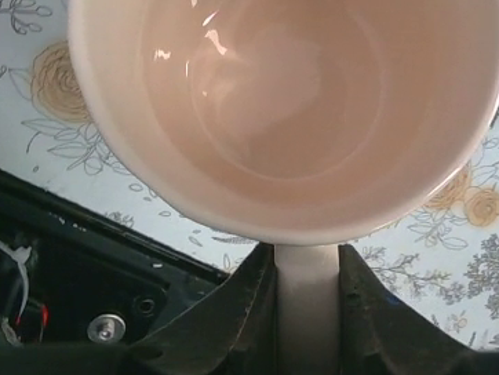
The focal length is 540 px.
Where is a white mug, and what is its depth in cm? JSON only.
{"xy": [291, 25], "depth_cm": 14.0}
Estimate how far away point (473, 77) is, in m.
0.113
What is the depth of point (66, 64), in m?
0.251
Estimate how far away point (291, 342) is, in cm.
12.1
